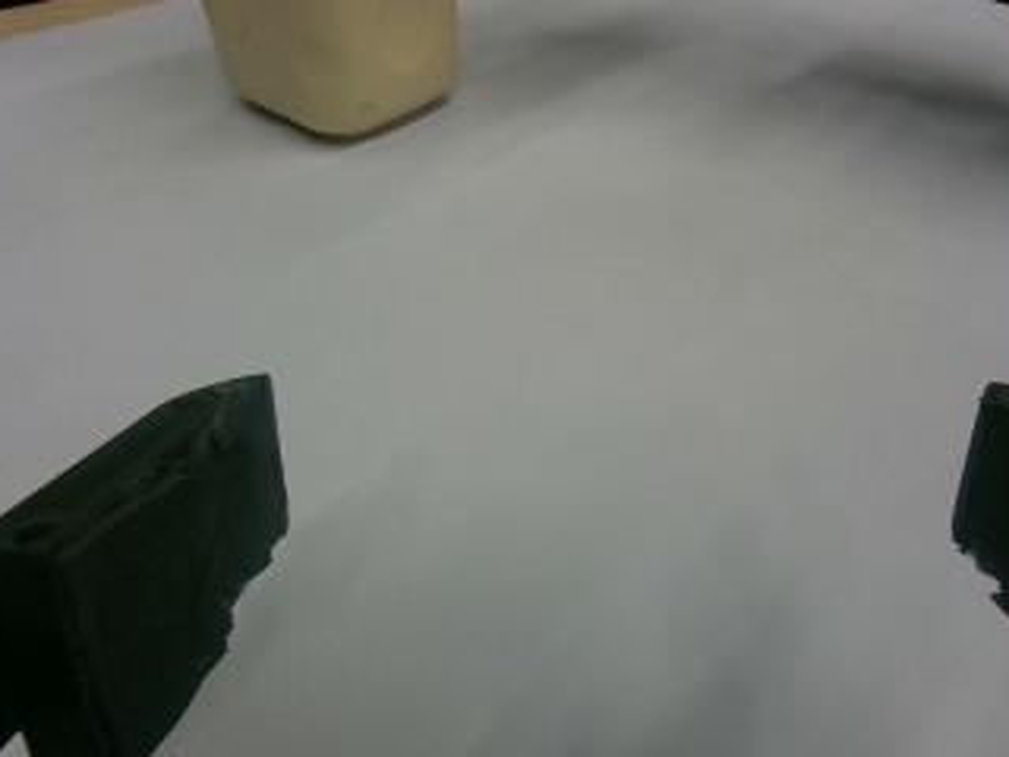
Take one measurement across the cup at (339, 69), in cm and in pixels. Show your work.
Physical size ≈ 9.7 cm
Edges: (222, 69), (455, 69)
Apparent size = 455 − 222 = 233 px
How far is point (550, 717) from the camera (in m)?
0.139
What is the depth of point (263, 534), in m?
0.078
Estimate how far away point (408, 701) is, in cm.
13.8
